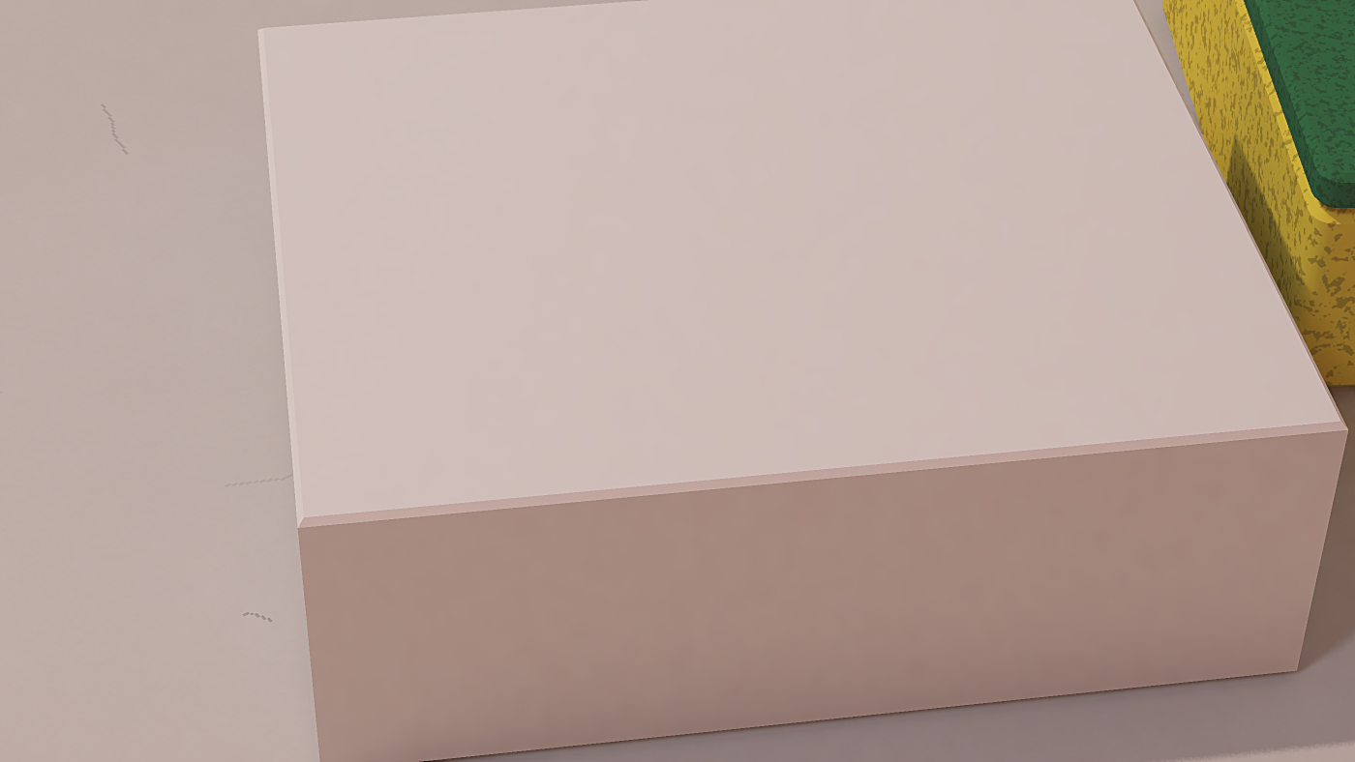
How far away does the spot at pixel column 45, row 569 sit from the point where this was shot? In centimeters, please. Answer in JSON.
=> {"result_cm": 39.2}
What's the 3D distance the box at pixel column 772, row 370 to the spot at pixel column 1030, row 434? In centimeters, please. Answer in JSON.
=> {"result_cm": 3.2}
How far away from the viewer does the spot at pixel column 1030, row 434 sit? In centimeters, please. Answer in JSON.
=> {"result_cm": 35.0}
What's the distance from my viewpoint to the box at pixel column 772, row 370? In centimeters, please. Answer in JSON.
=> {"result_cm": 35.8}
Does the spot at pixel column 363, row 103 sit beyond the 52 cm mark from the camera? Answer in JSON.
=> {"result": false}
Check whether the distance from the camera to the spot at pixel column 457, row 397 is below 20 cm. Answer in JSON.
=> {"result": false}
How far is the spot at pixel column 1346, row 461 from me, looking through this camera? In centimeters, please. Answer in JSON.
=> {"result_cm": 41.2}
